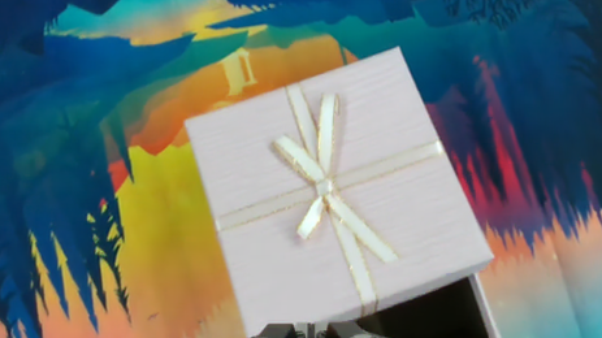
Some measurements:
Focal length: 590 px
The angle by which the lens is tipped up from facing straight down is 3°.
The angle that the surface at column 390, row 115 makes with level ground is 18°.
